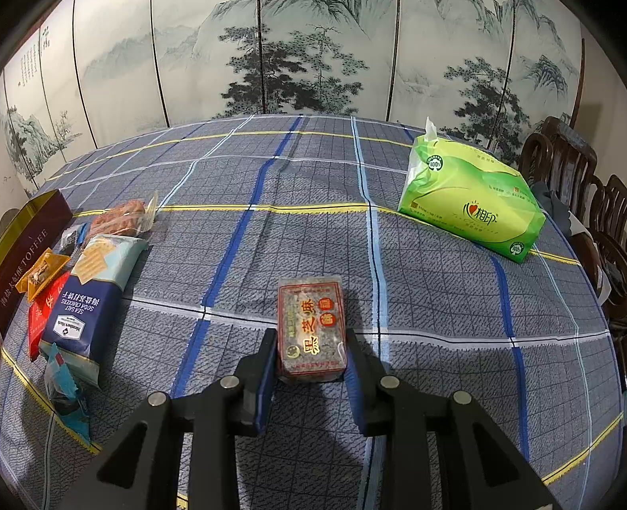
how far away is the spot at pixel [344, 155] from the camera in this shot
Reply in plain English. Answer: It's 0.291 meters away.
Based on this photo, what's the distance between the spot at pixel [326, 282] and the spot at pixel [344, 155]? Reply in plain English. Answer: approx 0.222 meters
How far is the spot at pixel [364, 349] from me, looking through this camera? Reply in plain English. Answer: 0.121 meters, roughly.
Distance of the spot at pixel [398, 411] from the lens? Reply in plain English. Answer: The camera is 0.059 meters from the spot at pixel [398, 411].
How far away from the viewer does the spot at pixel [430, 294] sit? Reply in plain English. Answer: That's 0.145 meters.
